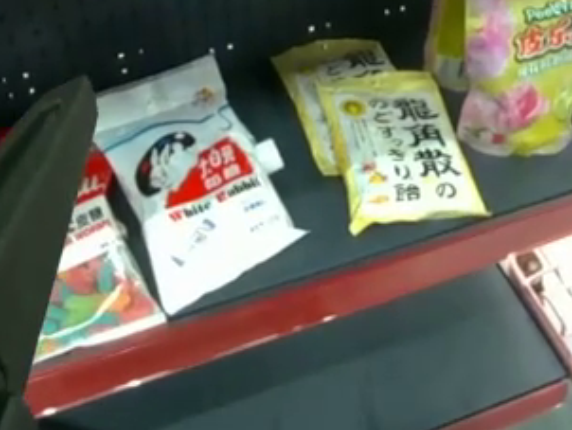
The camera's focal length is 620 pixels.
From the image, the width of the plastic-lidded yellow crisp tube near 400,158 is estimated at 125 millimeters.
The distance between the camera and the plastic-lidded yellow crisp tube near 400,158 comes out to 606 millimeters.
